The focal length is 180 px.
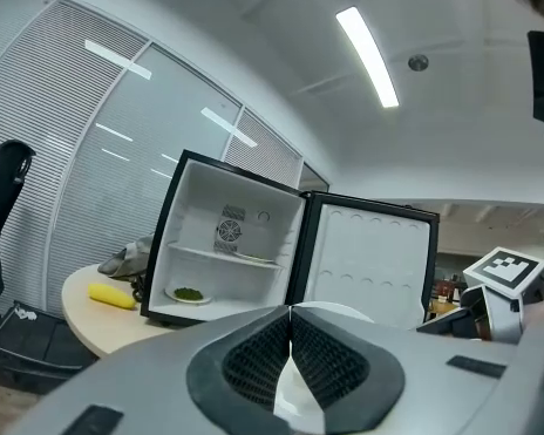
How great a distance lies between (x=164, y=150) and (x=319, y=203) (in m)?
1.354

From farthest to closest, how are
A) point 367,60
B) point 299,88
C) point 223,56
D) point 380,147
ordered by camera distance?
point 380,147, point 299,88, point 223,56, point 367,60

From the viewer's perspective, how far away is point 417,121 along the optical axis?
2157 mm

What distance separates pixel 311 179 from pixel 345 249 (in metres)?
2.555

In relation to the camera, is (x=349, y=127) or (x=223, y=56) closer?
(x=223, y=56)

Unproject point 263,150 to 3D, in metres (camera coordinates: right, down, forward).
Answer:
(-0.110, -0.790, 2.015)

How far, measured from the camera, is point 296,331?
0.313ft

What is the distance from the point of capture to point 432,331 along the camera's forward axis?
3.99 inches

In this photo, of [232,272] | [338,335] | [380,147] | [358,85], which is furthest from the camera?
[380,147]

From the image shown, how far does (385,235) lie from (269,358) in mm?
498

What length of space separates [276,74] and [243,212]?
2.351 m

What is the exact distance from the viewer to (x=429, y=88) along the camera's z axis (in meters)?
1.569

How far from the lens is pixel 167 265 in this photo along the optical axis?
1.635ft

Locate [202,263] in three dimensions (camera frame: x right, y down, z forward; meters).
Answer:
(-0.262, 0.170, 0.634)

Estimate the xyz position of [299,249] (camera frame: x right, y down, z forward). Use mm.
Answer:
(82, 96, 523)

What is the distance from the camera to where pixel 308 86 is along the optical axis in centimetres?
223.5

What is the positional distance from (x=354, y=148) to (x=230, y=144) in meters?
2.439

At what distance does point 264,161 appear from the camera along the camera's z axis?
6.677ft

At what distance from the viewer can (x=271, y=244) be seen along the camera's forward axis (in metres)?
0.706

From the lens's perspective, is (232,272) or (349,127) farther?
(349,127)

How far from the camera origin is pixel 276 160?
2.168 meters

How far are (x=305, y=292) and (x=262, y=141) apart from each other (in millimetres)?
1898

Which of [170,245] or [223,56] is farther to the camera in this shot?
[223,56]
